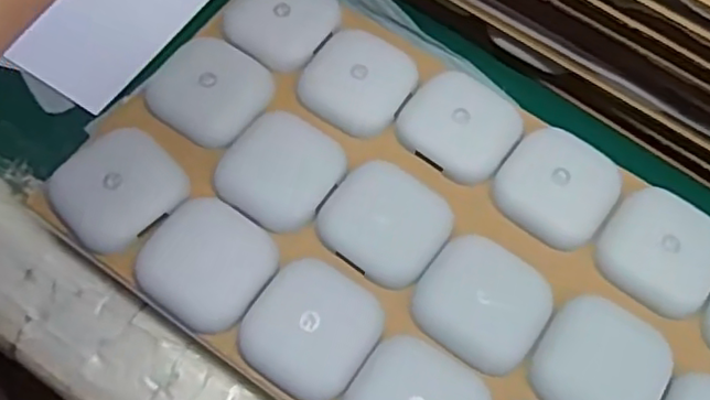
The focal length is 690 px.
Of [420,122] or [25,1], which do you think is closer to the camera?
[25,1]

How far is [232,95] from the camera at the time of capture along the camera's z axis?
1.368 ft

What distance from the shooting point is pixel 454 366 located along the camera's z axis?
35.4cm

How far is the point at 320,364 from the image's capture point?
1.162ft

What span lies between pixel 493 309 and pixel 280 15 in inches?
8.76

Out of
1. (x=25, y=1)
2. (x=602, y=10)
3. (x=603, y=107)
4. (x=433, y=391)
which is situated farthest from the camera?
(x=603, y=107)

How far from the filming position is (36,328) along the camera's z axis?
0.40 meters

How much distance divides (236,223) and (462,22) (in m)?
0.21

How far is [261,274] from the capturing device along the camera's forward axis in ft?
1.22

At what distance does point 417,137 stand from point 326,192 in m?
0.06

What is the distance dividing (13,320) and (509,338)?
277 mm

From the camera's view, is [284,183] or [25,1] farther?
[284,183]

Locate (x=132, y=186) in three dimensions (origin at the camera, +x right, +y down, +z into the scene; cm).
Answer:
(-12.3, -0.7, 38.9)

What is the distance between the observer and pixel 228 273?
0.37 metres

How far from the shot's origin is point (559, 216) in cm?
38.8

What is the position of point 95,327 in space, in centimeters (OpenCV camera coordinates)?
(-14.7, 7.2, 39.7)

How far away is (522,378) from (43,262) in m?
0.28

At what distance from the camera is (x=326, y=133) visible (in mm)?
411

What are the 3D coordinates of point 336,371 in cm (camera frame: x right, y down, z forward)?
(-0.9, 8.7, 35.4)

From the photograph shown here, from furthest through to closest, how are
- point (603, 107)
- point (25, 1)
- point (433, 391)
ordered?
point (603, 107) → point (433, 391) → point (25, 1)

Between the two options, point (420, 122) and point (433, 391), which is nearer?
point (433, 391)

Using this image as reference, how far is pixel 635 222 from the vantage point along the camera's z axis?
0.38 metres

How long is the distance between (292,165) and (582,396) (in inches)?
7.83
